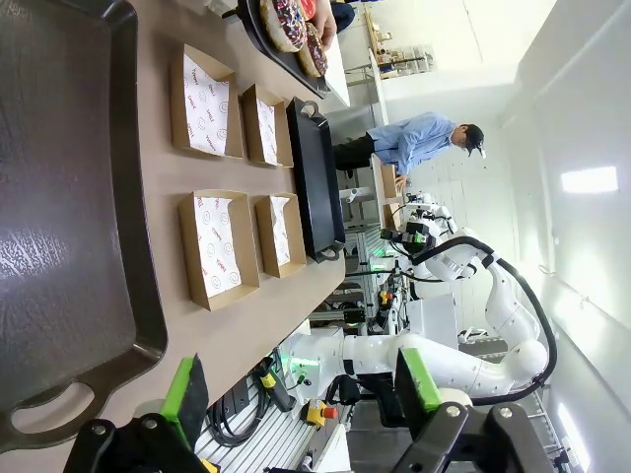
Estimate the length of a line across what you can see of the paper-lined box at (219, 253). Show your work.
Actual span ≈ 15.5 cm
Edges: (211, 190), (227, 303)
Apparent span = sqrt((227 - 211)^2 + (303 - 190)^2) = 114 px
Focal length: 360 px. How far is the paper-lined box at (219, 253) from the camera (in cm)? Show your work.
Distance = focal length * actual span / apparent span = 360 * 15.5 / 114 = 48.9 cm
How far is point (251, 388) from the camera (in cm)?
79.3
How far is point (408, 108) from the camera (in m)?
4.14
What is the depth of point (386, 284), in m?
2.82
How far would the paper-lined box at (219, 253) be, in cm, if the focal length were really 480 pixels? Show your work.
Distance = focal length * actual span / apparent span = 480 * 15.5 / 114 = 65.3 cm
